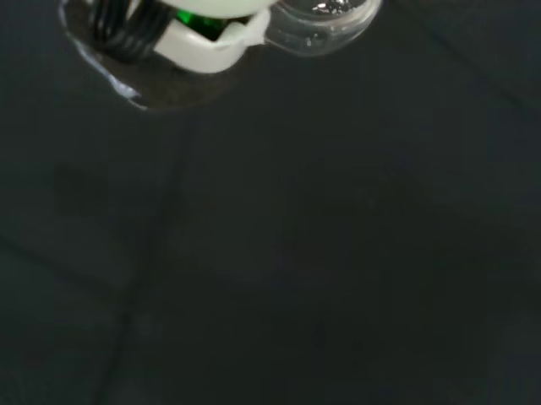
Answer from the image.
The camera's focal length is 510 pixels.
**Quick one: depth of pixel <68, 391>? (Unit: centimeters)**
It's about 29.7 cm away.

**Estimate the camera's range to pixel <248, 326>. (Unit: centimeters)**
It's about 37.0 cm away.

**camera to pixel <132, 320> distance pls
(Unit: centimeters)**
About 32.8 cm.

